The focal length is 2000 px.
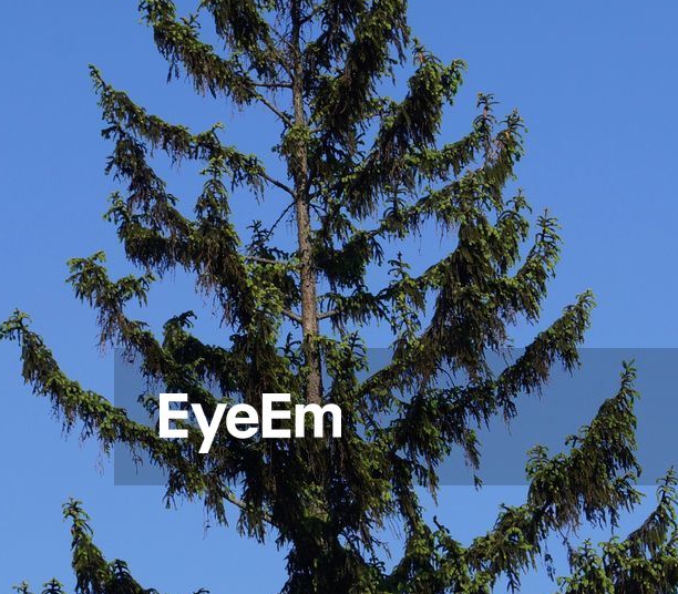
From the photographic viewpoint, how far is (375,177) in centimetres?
2257

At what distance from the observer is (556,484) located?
19.9 meters

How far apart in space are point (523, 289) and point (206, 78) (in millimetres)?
4648

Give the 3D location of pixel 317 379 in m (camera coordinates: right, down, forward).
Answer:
(-0.23, 0.88, 21.36)

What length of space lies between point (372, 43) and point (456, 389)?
14.0 ft

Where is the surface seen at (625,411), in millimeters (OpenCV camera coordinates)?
(2849, 1140, 19923)

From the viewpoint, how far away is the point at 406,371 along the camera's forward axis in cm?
2137

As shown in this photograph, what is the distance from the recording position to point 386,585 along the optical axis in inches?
808

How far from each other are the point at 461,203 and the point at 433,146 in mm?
1174

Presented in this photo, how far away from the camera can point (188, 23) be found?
23358 millimetres

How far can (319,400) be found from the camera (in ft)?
69.6

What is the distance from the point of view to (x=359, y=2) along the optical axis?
2337cm

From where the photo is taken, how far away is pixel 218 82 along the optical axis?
76.3 ft

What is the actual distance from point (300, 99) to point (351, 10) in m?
1.18

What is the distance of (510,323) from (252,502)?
3.34 meters

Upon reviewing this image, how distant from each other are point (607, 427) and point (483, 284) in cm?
227

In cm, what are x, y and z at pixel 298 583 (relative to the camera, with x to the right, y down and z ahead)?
(-43, 301, 2098)

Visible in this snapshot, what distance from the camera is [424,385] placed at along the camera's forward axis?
21.4 metres
